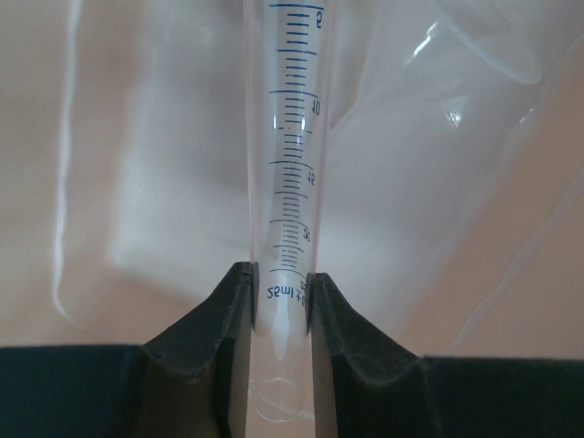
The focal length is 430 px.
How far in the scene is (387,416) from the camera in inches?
1.82

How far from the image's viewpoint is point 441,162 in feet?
0.616

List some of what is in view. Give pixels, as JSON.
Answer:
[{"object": "clear graduated cylinder", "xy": [285, 159]}]

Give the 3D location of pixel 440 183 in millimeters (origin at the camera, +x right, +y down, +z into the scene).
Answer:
(66, -16, 192)

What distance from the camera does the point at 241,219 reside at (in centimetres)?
21.5

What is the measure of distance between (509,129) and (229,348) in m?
0.150

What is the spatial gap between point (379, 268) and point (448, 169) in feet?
0.199

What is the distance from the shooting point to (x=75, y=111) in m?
0.201

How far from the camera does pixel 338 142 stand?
190 millimetres

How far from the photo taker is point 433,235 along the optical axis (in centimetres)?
20.6

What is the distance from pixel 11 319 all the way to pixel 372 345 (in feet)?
0.663

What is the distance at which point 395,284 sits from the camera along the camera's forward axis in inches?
8.73

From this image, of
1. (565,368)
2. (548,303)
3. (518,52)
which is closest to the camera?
(565,368)

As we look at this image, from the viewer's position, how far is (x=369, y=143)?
188 millimetres

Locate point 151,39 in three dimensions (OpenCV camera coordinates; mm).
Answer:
(-59, -75, 179)

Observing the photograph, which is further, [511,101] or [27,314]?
[27,314]

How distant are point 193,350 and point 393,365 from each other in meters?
0.035

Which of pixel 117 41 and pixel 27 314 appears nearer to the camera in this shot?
pixel 117 41
